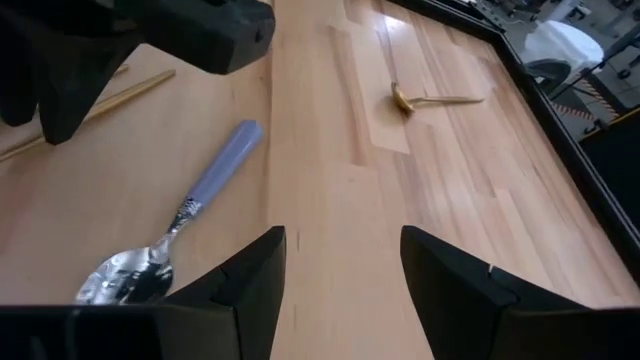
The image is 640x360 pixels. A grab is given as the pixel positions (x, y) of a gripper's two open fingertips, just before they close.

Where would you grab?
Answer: [[396, 121], [400, 84]]

